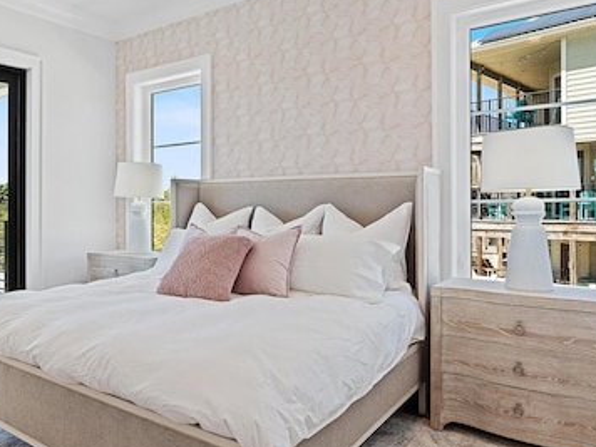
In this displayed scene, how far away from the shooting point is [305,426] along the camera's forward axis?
1577 mm

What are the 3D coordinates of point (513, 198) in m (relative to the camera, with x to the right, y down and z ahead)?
(1.16, -0.14, 3.13)

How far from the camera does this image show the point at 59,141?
4.11 meters

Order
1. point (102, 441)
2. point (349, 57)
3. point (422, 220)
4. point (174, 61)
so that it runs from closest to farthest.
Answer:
point (102, 441), point (422, 220), point (349, 57), point (174, 61)

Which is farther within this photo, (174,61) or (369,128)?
(174,61)

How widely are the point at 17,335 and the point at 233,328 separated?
0.86 metres

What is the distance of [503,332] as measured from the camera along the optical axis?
8.29 feet

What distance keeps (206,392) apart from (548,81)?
2.58m

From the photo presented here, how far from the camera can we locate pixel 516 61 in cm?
312

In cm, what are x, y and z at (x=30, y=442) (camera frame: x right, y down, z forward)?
(-103, 85, 190)

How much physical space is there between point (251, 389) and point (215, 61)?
3.14 m

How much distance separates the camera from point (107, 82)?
453cm

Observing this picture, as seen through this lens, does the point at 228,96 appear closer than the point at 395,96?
No

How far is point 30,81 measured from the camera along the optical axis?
3900mm

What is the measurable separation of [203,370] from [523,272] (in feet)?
5.76

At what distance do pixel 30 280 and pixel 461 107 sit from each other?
3351 millimetres

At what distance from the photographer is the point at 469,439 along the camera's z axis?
2602 millimetres

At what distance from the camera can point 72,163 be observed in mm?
4237

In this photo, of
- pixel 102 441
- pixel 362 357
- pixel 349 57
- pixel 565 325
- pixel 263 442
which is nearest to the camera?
pixel 263 442

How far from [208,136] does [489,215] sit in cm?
208

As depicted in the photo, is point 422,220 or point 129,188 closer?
point 422,220

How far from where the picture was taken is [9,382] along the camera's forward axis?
197 cm

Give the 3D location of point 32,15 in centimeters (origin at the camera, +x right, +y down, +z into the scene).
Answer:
(-212, -167, 388)
